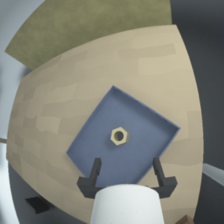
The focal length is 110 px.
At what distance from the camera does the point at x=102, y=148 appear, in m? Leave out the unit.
0.246
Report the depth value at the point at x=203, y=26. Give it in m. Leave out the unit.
1.093
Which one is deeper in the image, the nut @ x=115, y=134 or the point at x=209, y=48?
point at x=209, y=48
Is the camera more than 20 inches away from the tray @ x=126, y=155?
No
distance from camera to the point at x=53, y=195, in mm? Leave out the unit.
276
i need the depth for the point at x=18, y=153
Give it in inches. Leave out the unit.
17.1
